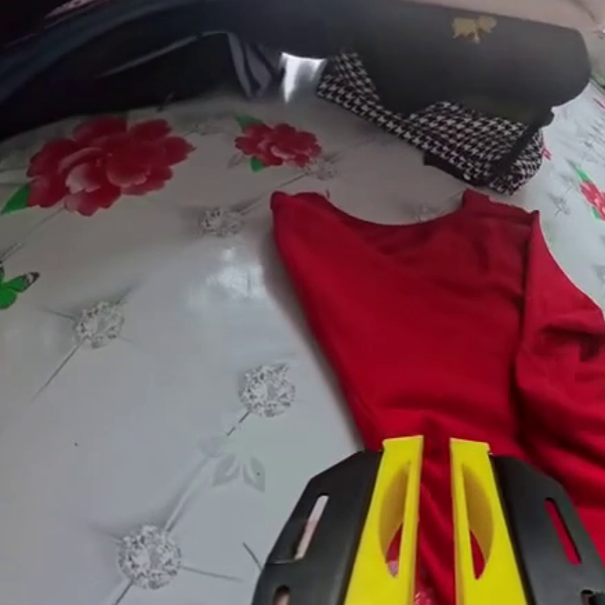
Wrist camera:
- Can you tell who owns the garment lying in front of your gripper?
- No, I can't tell who owns it from the photo.
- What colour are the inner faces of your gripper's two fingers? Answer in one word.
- Yellow
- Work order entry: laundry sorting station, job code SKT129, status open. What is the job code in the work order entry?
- The job code is SKT129.
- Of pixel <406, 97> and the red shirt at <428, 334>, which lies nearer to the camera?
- The red shirt at <428, 334>
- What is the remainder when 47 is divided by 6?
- The remainder is 5.
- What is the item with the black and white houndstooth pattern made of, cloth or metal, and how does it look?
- It looks like a piece of cloth, bunched up on the surface.
